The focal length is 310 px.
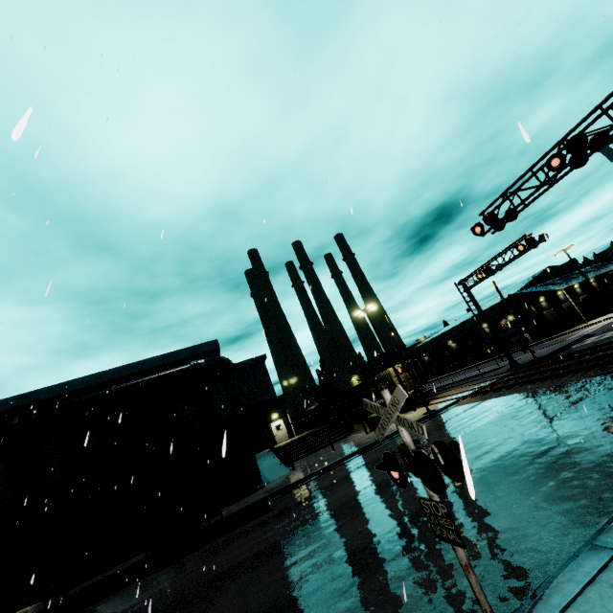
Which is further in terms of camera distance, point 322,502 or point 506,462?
point 322,502

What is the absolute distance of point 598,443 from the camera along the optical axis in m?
7.41

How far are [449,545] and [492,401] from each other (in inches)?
561

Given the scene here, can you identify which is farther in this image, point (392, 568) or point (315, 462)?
point (315, 462)

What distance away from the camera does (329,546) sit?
8.05 m

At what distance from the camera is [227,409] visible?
71.9 ft

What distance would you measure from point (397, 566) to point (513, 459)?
4903mm

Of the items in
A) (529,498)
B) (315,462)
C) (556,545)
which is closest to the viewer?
(556,545)

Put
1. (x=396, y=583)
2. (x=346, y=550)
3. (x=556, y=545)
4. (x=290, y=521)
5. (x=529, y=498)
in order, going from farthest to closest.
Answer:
(x=290, y=521), (x=346, y=550), (x=529, y=498), (x=396, y=583), (x=556, y=545)

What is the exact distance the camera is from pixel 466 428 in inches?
555

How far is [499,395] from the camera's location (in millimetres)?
18484

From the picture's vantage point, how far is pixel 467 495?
24.9 ft

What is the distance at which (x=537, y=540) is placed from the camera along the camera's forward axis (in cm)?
502

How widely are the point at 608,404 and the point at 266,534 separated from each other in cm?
1221

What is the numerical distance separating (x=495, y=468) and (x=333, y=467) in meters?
11.0

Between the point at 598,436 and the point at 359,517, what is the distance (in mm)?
6678

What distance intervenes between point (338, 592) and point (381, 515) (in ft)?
10.1

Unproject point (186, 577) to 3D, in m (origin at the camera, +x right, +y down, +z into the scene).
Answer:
(-4.03, 9.08, 10.28)

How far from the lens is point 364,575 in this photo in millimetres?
6105

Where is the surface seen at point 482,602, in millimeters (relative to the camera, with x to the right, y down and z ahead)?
(1706, 2877, 2975)

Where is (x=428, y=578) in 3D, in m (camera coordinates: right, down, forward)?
(2.08, 4.64, 5.21)

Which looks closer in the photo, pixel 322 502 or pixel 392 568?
pixel 392 568

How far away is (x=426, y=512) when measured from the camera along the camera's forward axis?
341 cm
